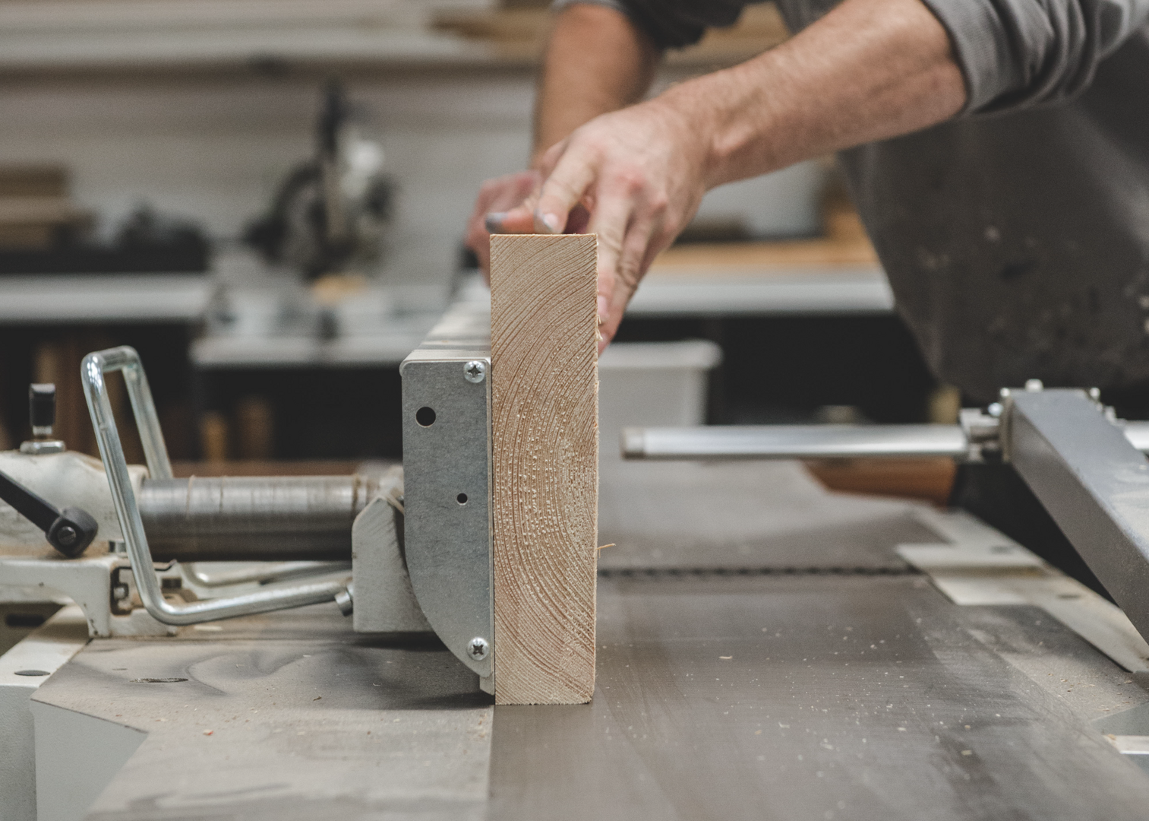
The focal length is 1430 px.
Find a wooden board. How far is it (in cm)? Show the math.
Position in the image: (542, 462)
Edge pixels: (542, 235), (546, 700)
Size in pixels = sqrt((546 - 542)^2 + (700 - 235)^2) = 465 px
True size: about 19.3 cm
Distance = focal length * true size / size in pixels = 1430 * 19.3 / 465 = 59.4 cm
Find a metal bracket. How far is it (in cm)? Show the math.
Position in the image: (452, 482)
Edge pixels: (448, 313), (486, 689)
Size in pixels = sqrt((486 - 448)^2 + (689 - 313)^2) = 378 px
True size: about 15.7 cm
Distance = focal length * true size / size in pixels = 1430 * 15.7 / 378 = 59.4 cm
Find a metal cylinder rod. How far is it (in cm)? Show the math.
Position in the image: (797, 442)
Edge pixels: (622, 442), (967, 442)
Size in pixels = 967 - 622 = 345 px
True size: about 19.6 cm
Distance = focal length * true size / size in pixels = 1430 * 19.6 / 345 = 81.2 cm
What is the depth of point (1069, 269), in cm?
92.1
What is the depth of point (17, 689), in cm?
60.9
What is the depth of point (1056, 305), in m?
0.935
